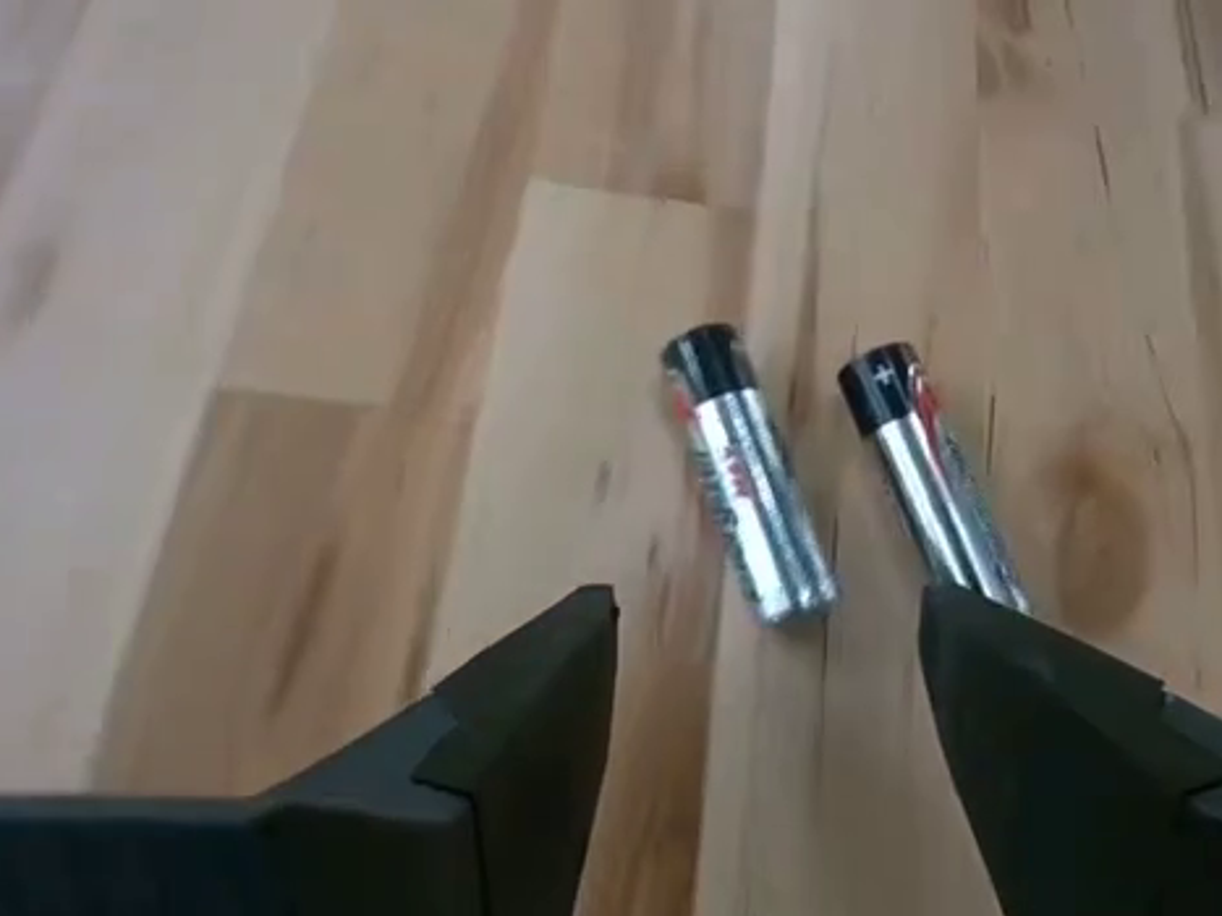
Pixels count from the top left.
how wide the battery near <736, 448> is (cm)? Around 1.4 cm across.
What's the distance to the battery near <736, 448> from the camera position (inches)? I'd say 5.3 in.
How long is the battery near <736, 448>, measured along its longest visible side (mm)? Roughly 49 mm at its longest.
